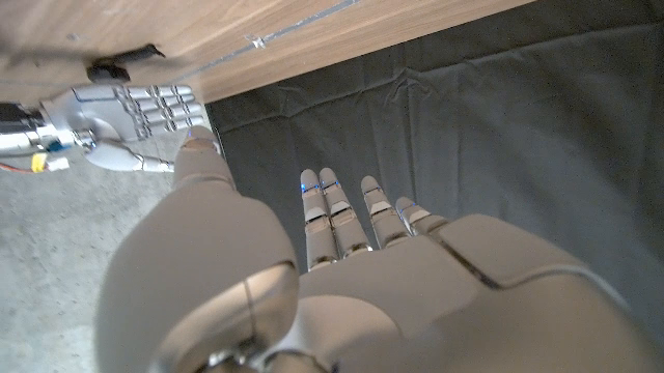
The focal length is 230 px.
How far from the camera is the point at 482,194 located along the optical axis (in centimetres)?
54.7

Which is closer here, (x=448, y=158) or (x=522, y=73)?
(x=522, y=73)

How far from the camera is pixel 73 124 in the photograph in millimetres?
358

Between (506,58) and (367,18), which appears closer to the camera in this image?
(367,18)

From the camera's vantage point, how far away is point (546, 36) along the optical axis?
16.93 inches

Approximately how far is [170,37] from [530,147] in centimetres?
70.6

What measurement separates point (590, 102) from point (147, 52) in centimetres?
79.4

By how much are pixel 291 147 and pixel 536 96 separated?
640mm

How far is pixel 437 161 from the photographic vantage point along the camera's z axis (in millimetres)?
575

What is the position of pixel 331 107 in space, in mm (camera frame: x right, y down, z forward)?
(13, -231, 676)

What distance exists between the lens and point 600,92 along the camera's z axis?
41.6 centimetres

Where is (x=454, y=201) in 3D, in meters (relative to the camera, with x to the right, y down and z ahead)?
(0.322, 0.020, 0.581)

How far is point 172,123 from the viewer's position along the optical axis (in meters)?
0.43

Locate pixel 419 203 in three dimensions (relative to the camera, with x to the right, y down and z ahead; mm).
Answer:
(252, 27, 626)

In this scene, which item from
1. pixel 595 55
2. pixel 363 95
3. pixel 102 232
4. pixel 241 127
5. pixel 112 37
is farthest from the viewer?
pixel 102 232

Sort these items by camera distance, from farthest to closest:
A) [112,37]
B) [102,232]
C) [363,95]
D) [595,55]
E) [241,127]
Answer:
[102,232], [241,127], [363,95], [595,55], [112,37]

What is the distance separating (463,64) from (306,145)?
46.1 cm

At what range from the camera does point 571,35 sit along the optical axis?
415 millimetres

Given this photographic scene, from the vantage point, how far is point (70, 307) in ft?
3.60

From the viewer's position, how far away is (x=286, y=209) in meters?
0.90

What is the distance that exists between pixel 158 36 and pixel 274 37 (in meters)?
0.19

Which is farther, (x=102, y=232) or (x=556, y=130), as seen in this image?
(x=102, y=232)

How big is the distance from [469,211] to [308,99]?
529 mm
